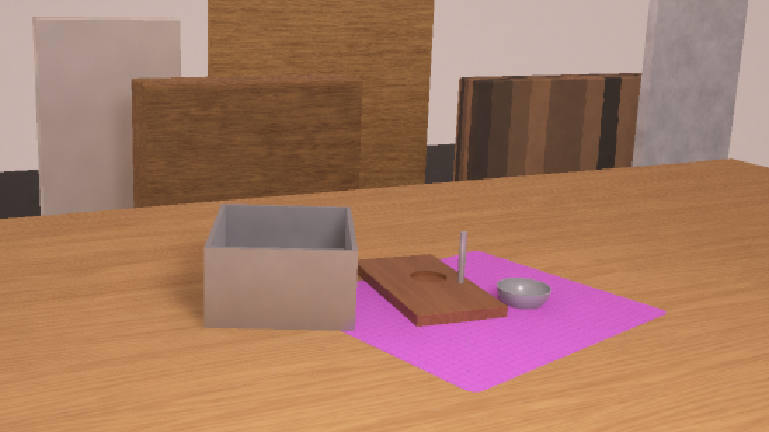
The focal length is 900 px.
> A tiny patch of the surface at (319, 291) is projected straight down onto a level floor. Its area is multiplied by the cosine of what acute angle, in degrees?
90°.
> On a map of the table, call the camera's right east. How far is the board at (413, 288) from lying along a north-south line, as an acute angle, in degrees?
23°.
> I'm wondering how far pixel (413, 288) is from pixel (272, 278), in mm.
210 mm.
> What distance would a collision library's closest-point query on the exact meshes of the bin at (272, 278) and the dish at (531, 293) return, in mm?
183 mm.
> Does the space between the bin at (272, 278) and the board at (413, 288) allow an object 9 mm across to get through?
Yes.
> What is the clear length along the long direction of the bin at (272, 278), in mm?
185 mm.
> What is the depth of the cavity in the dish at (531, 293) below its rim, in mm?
19 mm.
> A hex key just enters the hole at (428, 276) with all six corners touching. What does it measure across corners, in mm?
48 mm.
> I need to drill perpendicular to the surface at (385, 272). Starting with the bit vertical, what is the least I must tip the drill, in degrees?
0°.
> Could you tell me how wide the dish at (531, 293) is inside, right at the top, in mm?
66 mm.
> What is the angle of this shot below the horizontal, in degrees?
15°.
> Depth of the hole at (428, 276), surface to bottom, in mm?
7 mm.
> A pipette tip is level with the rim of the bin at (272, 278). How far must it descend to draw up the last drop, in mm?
89 mm.
